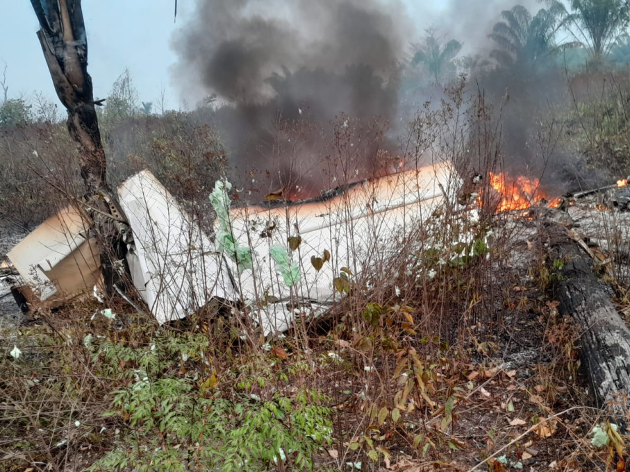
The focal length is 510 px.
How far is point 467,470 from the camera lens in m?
2.33

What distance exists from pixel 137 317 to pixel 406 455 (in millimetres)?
2412

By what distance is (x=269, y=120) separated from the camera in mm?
9257

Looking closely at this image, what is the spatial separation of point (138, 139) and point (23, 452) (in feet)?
30.6

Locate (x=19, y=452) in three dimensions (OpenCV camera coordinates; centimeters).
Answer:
(-161, 119, 282)

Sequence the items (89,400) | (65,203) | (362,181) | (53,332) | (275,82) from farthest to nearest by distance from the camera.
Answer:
(275,82)
(65,203)
(362,181)
(53,332)
(89,400)

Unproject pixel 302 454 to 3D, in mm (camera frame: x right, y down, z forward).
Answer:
(-51, 913, 2116)

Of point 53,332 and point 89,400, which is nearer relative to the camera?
point 89,400

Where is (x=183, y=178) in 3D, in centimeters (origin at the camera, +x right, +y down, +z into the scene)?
(-118, -52, 462)

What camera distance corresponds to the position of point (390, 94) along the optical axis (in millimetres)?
10036

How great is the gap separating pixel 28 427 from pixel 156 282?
60.9 inches

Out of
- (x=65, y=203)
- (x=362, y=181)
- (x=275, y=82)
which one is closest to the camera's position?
(x=362, y=181)

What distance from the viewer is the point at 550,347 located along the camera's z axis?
12.6 feet

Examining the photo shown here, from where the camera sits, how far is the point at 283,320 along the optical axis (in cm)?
355

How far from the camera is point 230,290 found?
4313 millimetres

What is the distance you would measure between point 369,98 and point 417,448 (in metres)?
8.21

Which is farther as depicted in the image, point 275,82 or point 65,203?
point 275,82

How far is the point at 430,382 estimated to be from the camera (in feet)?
8.52

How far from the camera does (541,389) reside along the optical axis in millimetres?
3229

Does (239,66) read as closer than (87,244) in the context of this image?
No

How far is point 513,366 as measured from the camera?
3681 millimetres

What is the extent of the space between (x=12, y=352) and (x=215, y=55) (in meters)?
8.20

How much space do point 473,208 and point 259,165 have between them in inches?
200
